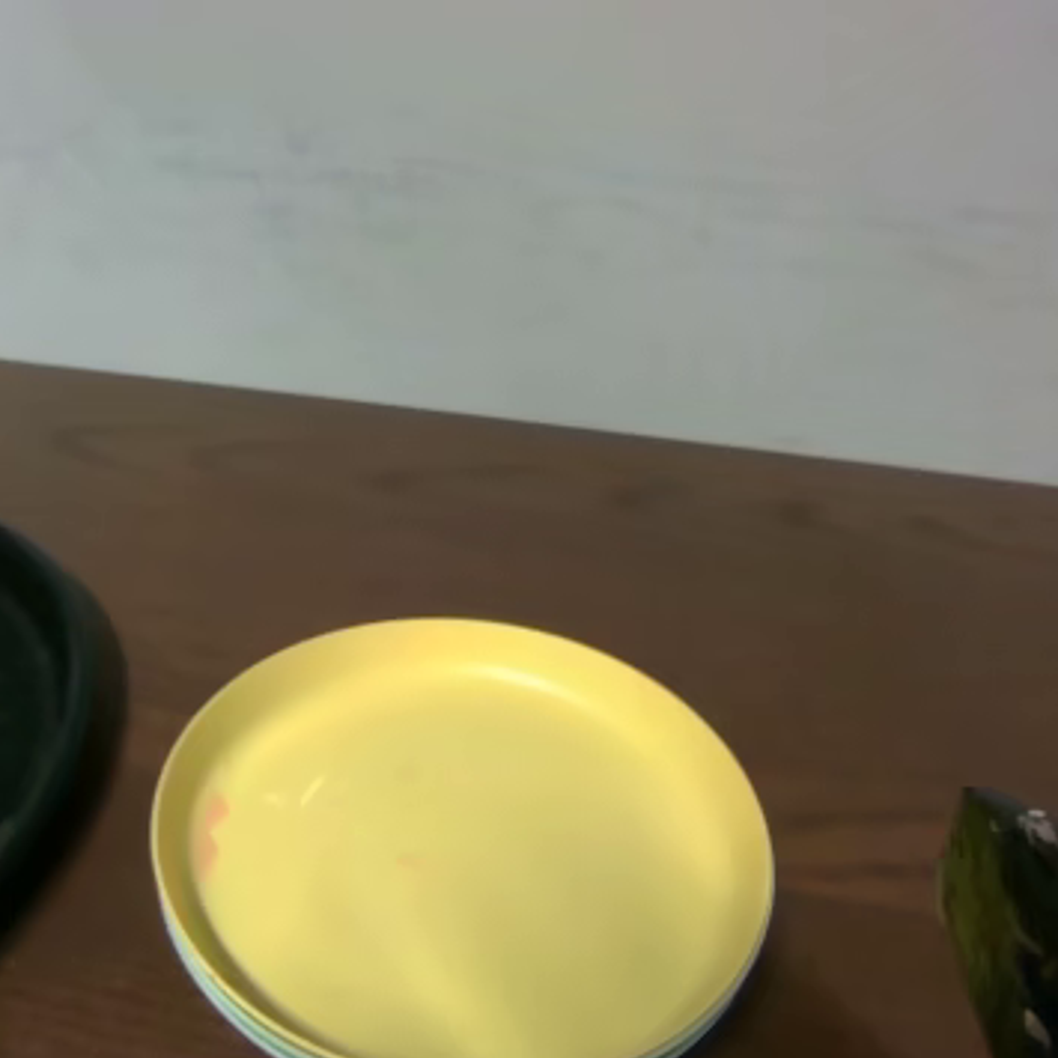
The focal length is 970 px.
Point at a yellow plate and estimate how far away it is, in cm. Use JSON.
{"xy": [466, 862], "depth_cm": 30.0}
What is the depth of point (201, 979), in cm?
24.6
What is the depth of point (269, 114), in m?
0.558
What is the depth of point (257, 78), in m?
0.550
